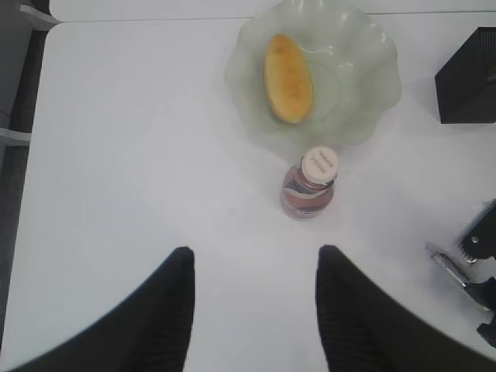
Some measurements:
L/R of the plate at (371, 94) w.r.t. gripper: right
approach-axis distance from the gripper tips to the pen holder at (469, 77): 35.4 cm
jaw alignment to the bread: right 4.1 cm, up 1.6 cm
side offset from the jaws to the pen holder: right 25.0 cm
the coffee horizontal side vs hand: right
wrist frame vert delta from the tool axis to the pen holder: up 1.6 cm
